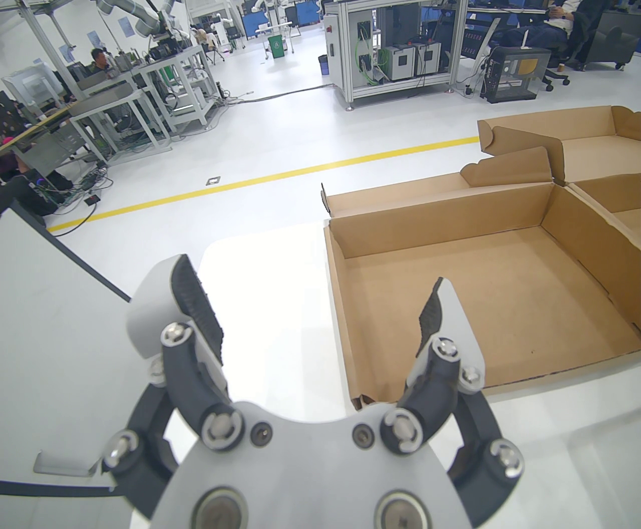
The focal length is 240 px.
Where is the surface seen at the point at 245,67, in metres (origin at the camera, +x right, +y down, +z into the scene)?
(-1.412, -4.210, 4.841)

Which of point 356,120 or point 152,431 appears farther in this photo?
point 356,120

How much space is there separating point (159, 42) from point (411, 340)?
4.16 m

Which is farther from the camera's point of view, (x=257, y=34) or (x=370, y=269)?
(x=257, y=34)

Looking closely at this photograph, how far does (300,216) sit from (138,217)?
1.51 metres

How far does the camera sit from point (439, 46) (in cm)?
229.5

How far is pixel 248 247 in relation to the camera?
0.43m

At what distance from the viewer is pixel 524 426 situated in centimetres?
19.9

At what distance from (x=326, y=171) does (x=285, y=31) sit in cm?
587.7

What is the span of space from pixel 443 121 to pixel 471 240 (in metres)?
2.45

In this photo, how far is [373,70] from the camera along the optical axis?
8.270 feet

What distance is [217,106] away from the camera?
3.67 metres

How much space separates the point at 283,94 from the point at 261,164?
2.03m

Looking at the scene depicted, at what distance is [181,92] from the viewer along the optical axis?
3040 millimetres

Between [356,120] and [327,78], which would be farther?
[327,78]

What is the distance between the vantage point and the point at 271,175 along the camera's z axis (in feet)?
6.83

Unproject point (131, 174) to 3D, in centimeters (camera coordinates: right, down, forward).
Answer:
(-215.0, -110.7, 273.8)

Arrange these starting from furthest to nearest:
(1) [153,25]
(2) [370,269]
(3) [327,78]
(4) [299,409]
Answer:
(3) [327,78] > (1) [153,25] > (2) [370,269] > (4) [299,409]

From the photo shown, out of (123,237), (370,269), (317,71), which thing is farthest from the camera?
(317,71)

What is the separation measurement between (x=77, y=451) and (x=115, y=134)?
4.44 m

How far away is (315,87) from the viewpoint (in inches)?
134.34

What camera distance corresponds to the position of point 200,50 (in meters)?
3.11

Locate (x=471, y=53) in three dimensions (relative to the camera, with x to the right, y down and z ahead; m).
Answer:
(1.730, -2.333, 2.400)
